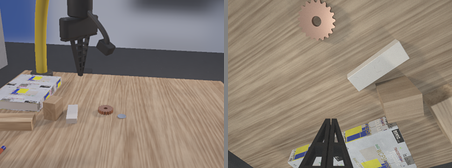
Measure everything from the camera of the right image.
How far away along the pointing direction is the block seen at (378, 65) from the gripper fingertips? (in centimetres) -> 8.6 cm
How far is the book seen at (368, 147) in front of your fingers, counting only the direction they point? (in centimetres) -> 7.8 cm
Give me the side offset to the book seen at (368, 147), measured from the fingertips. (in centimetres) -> 5.9 cm to the right
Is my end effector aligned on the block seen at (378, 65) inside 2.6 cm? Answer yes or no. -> No
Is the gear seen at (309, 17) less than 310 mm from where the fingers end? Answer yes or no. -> Yes
